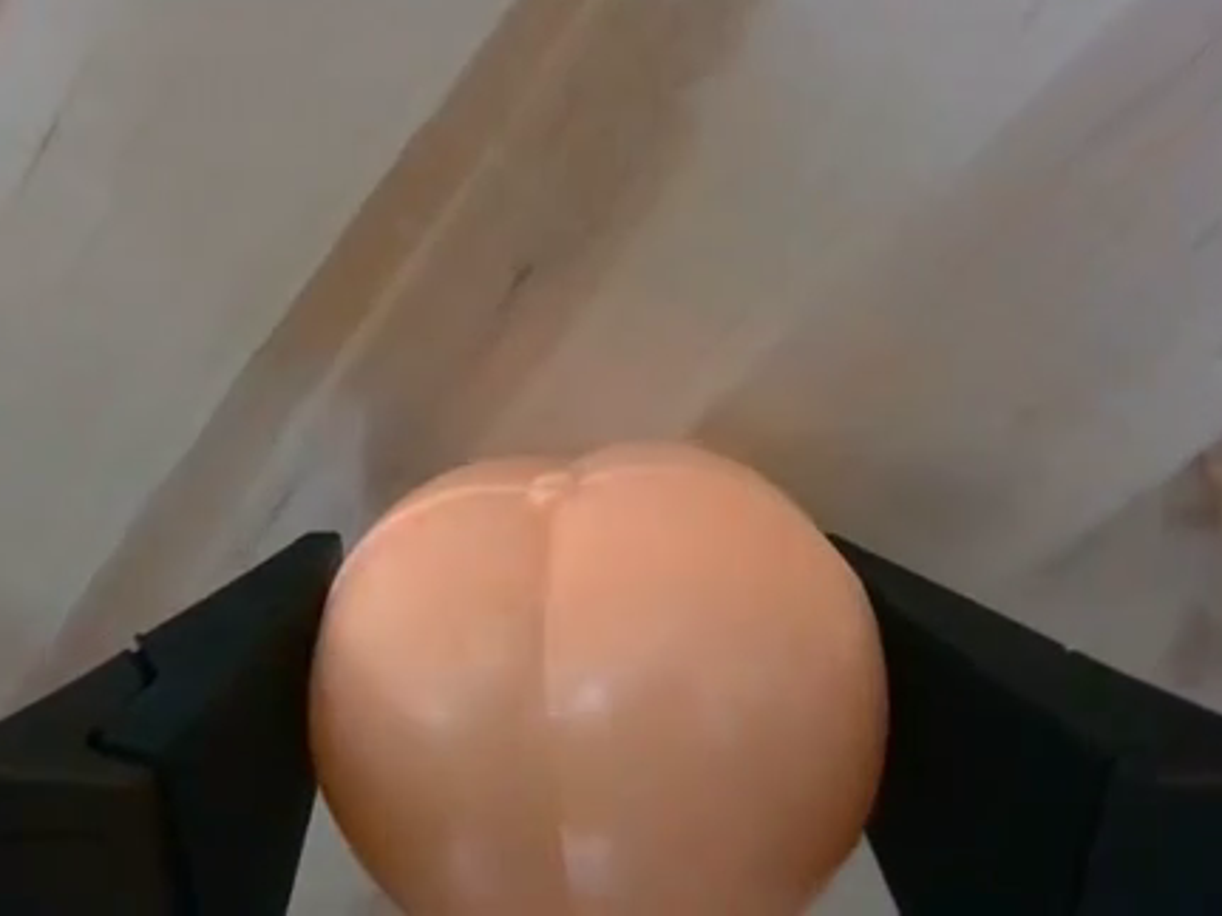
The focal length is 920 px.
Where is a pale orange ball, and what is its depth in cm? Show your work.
Pixel: (599, 670)
Opposite edges: (316, 680), (883, 680)
Size in the image = 883 - 316 = 567 px
Real size ~ 4.9 cm
Depth = focal length * real size / size in the image = 920 * 4.9 / 567 = 8.0 cm
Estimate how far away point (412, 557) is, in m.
0.082
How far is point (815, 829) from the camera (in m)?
0.073
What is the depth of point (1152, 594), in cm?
11.7
